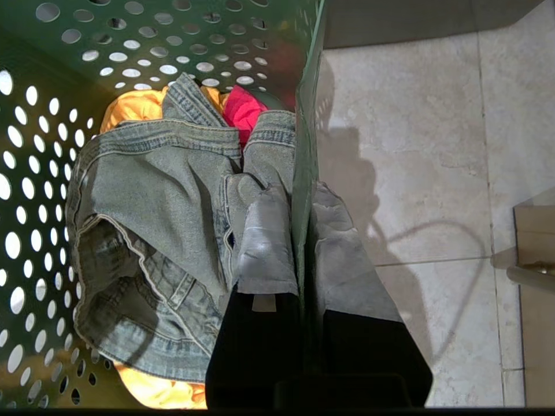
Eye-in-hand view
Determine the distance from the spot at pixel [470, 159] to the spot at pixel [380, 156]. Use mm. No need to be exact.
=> about 159 mm
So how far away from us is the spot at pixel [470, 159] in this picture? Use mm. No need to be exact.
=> about 671 mm
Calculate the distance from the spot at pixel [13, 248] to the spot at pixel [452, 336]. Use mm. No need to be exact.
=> about 692 mm
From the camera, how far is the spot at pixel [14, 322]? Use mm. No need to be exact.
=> about 185 mm
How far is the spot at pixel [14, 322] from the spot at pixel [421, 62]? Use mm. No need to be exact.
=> about 704 mm
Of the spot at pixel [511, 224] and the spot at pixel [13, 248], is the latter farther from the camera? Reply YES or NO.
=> NO
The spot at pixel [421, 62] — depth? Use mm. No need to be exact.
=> about 675 mm
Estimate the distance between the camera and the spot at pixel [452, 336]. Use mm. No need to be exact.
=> about 672 mm
